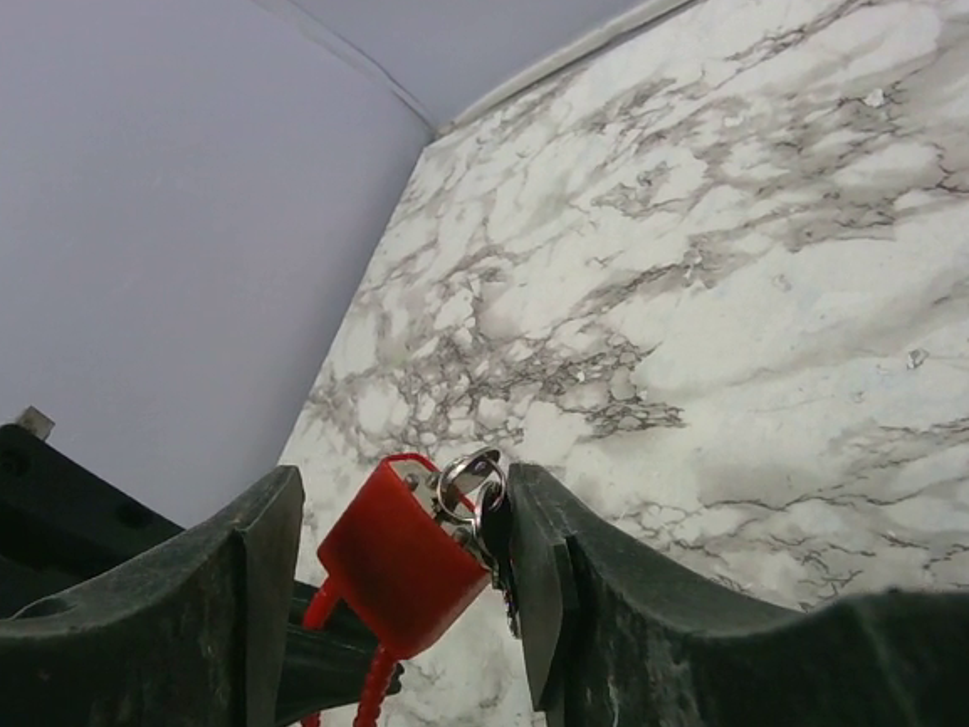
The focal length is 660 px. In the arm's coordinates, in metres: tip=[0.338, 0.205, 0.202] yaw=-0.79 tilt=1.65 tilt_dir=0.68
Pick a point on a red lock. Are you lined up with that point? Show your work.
Red lock: pixel (400, 571)
Going straight down, the gripper lands at: (825, 681)
Gap right in the image ≈ -0.003 m
Gap up in the image ≈ -0.022 m (measured in the arm's xy plane; from this camera angle, the point appears above the landing spot)
Image right, in the arm's axes = (cos(yaw), sin(yaw)) = (cos(-0.79), sin(-0.79)) = (0.704, -0.710)
Image up, in the arm's axes = (-sin(yaw), cos(yaw)) = (0.710, 0.704)
Move = gap right × image right + gap up × image up = -0.003 × (0.704, -0.710) + (-0.022) × (0.710, 0.704) = (-0.018, -0.013) m
Goal = tip + move = (0.338, 0.205) + (-0.018, -0.013) = (0.320, 0.192) m
Distance to move = √((-0.018)² + (-0.013)²) = 0.022 m
Lined up (within 0.02 m)? 0.022 ≥ 0.02, so no
